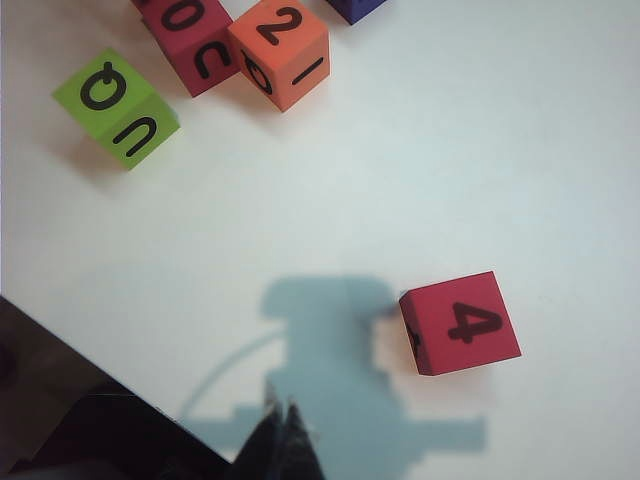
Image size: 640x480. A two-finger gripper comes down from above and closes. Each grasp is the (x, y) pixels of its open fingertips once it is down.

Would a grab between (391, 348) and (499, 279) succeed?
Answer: Yes

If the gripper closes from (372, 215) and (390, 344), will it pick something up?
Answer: No

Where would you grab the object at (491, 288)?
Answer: [[435, 266], [473, 389]]

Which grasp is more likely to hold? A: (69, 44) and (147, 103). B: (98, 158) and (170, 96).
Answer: B

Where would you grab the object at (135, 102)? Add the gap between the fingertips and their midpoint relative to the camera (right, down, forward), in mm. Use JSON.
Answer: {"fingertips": [[86, 148], [157, 82]], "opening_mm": 70, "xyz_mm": [-148, -90, 334]}

